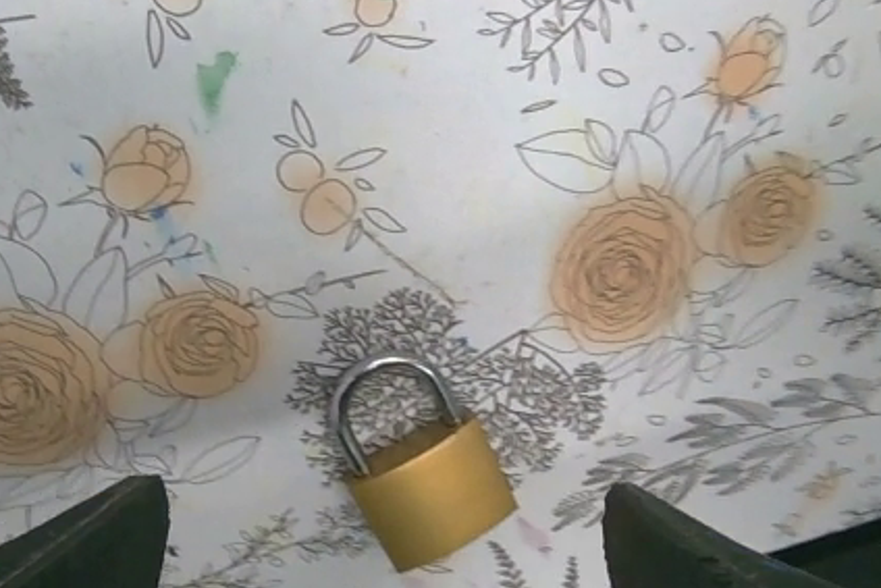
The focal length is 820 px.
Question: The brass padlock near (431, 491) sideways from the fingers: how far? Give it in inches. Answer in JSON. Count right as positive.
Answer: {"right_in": 0.5}

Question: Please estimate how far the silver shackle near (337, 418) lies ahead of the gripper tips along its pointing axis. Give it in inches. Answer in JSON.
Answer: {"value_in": 1.7}

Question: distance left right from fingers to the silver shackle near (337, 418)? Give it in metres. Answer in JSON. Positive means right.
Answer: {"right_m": -0.011}

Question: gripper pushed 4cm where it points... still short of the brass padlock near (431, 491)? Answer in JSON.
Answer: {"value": false}

